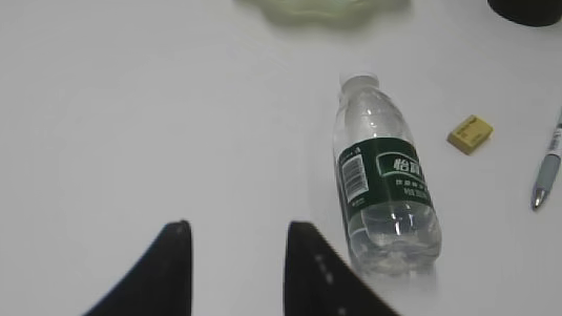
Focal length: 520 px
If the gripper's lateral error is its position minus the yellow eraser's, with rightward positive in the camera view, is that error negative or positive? Negative.
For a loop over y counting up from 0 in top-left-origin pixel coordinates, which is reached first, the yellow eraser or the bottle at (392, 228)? The yellow eraser.
